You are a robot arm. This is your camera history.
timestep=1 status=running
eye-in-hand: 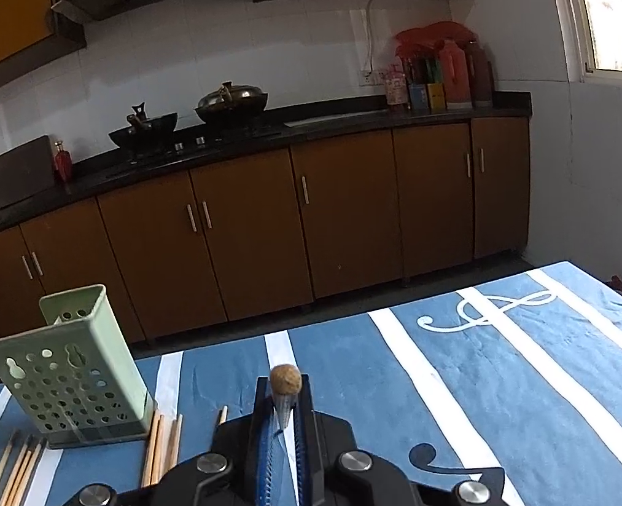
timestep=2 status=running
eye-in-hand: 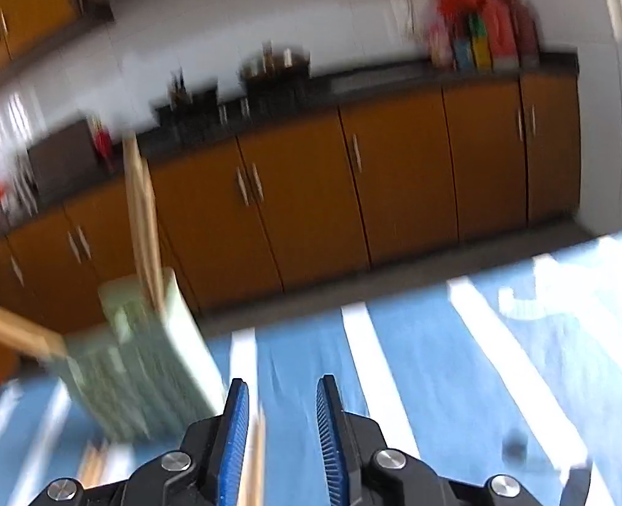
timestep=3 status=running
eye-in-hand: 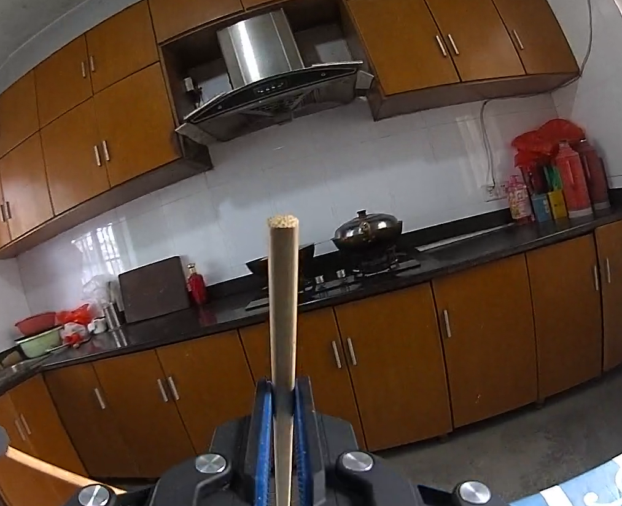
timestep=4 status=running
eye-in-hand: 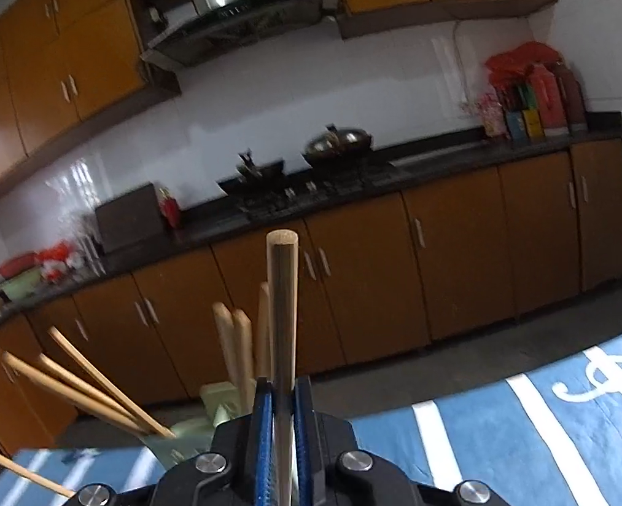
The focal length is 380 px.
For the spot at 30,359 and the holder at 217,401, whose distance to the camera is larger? the spot at 30,359
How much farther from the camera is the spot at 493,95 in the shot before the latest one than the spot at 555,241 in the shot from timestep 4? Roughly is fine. 35 cm
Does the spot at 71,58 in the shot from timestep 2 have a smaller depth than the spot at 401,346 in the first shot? nope
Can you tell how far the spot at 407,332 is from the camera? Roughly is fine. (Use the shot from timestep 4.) 156 cm
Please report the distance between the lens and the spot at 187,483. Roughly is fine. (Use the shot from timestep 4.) 7 cm
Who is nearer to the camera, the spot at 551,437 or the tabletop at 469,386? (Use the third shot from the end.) the spot at 551,437
